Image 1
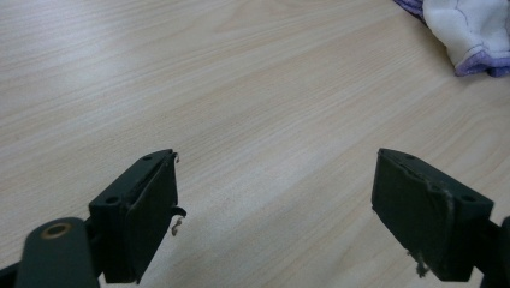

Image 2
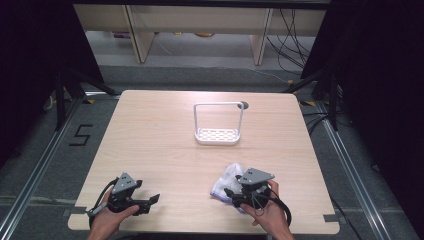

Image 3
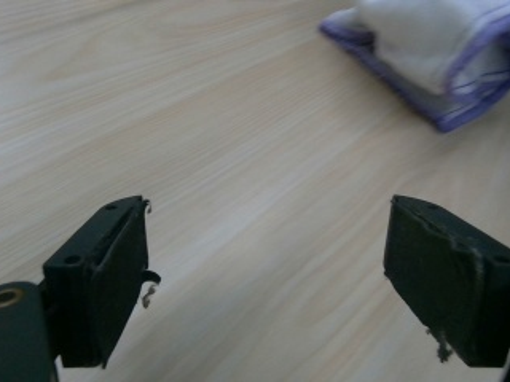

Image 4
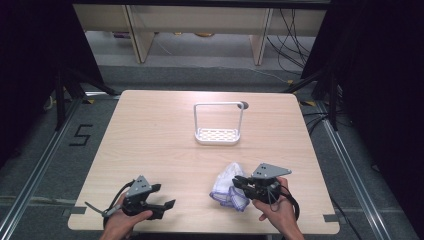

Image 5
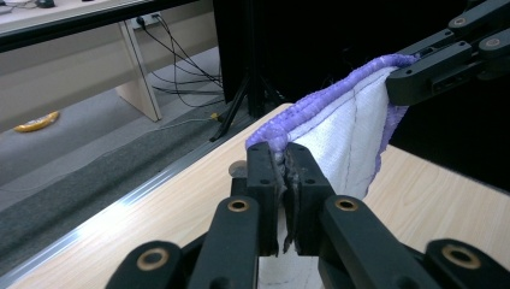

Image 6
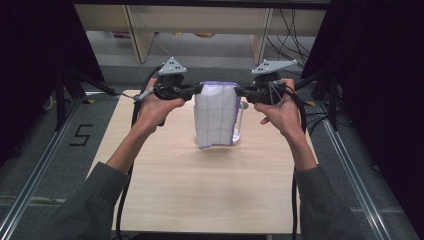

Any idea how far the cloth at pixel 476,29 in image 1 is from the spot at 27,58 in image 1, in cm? 33.8 centimeters.
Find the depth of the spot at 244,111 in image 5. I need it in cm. 172.2 centimeters.
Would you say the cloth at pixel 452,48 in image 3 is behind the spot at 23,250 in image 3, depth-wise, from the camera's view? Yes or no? Yes.
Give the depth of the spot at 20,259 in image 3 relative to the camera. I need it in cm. 12.3 centimeters.
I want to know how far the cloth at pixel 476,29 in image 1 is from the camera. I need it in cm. 21.8 centimeters.
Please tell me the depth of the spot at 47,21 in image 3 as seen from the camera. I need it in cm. 21.4 centimeters.
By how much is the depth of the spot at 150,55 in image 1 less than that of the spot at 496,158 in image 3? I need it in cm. 4.9 centimeters.
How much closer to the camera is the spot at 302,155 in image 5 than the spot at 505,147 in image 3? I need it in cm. 14.7 centimeters.
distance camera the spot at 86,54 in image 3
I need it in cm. 20.2 centimeters.
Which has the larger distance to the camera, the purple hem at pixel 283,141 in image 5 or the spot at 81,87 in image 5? The spot at 81,87 in image 5.
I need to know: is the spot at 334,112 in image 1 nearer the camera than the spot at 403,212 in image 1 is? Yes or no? No.
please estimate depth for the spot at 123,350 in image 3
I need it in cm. 11.4 centimeters.
